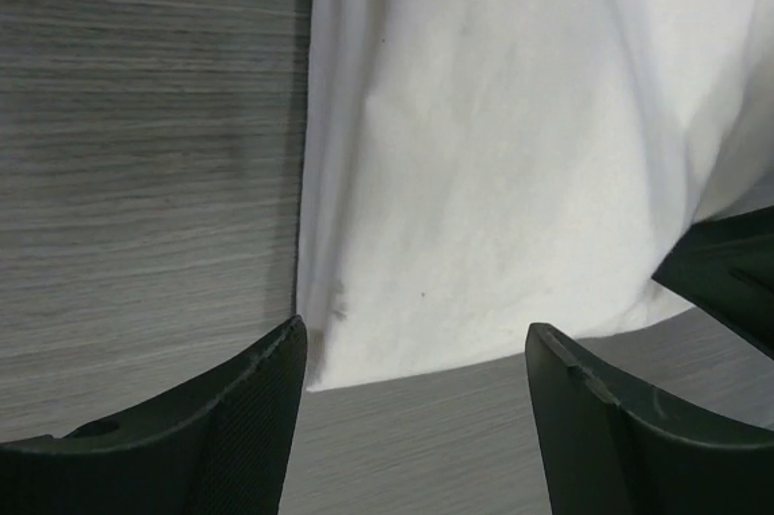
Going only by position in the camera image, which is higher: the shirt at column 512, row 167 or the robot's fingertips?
In the camera image, the shirt at column 512, row 167 appears higher than the robot's fingertips.

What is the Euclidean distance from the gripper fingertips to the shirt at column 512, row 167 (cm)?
That's about 7.7 cm.

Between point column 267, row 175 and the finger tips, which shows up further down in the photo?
In the photo, the finger tips appear further down.

